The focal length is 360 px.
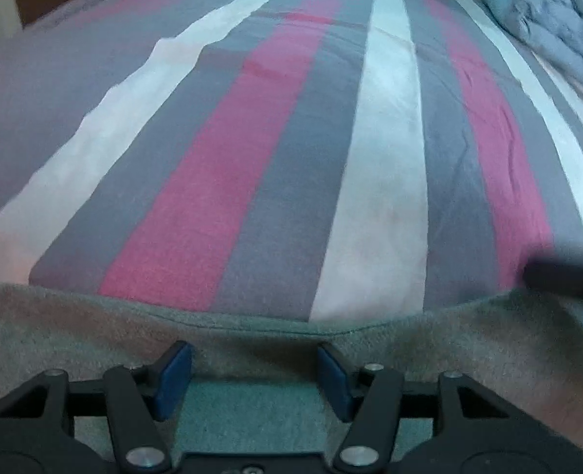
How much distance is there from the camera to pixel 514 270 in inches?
6.97

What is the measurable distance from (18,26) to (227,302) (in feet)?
7.690

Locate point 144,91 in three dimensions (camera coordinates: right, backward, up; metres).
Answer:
(-0.113, -0.251, 0.118)

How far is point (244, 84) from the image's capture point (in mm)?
264

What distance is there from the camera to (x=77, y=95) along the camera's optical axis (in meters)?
0.247

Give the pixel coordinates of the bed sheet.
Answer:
(276,146)

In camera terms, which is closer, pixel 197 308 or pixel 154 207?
pixel 197 308

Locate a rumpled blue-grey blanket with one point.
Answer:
(574, 25)

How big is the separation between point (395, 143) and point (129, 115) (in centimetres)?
18.7

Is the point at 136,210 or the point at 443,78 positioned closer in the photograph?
the point at 136,210

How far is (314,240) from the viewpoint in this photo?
0.174 metres

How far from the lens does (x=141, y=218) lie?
0.172 meters

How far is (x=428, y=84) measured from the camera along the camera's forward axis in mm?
302

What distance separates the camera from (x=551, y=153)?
10.58 inches

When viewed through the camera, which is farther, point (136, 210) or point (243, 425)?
point (136, 210)

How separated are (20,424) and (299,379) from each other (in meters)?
0.102

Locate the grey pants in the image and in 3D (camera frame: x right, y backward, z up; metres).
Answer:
[18, 341], at (-0.119, -0.119, -0.044)

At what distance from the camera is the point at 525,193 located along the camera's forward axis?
222 mm

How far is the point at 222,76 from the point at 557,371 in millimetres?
302

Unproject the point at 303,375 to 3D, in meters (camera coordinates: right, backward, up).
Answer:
(0.006, -0.133, -0.054)
